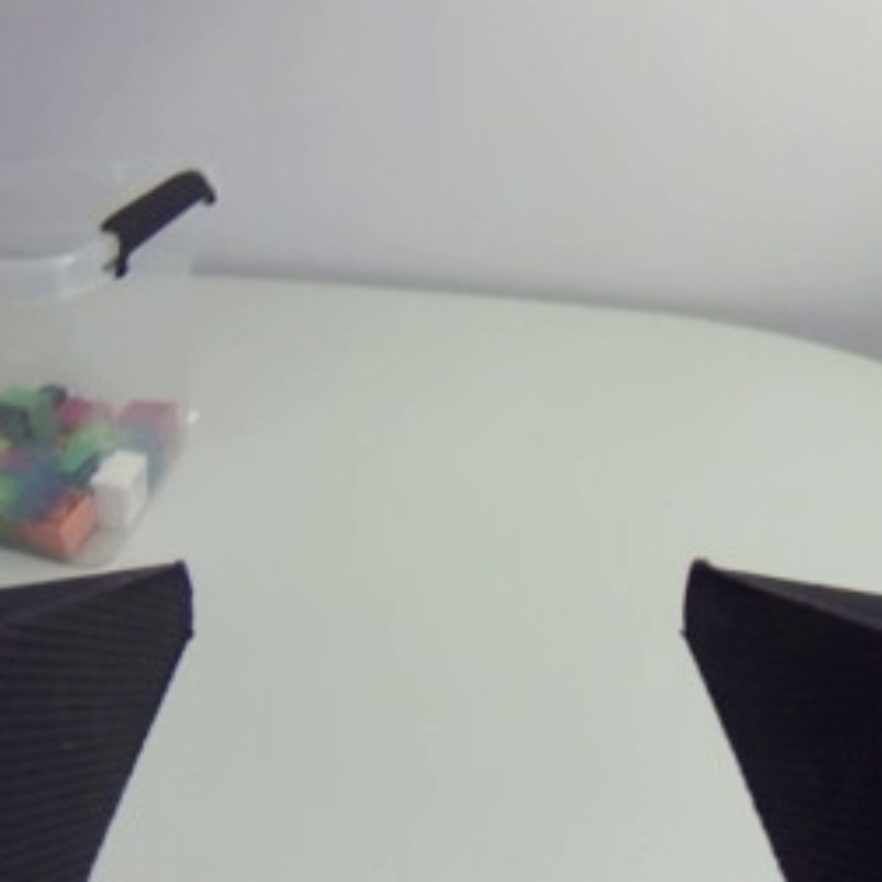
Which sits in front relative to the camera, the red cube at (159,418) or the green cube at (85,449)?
The green cube
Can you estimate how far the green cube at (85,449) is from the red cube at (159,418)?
Roughly 0.091 metres
